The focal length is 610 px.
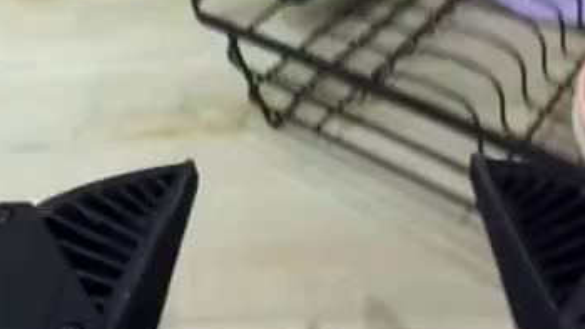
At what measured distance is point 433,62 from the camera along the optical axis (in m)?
0.428

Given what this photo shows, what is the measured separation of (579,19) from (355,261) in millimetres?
239

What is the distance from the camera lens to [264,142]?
15.96 inches

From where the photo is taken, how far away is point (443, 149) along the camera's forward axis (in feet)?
1.234

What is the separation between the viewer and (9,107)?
474 millimetres

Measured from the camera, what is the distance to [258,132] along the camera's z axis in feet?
1.357

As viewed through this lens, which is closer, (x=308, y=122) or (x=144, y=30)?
(x=308, y=122)

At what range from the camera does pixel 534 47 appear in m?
0.418

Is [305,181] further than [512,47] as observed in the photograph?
No

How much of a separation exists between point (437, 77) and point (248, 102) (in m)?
0.134

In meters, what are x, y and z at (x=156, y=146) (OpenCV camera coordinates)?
(-0.092, -0.013, 0.420)

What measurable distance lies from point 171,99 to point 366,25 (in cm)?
16.1

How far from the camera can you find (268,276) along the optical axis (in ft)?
1.112

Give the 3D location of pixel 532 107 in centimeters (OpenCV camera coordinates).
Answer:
(15.3, -3.6, 38.0)

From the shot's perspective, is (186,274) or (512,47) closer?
(186,274)

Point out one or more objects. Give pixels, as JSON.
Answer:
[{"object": "black wire rack", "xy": [368, 45]}]

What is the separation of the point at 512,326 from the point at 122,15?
408 mm

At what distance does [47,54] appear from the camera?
51.3 cm
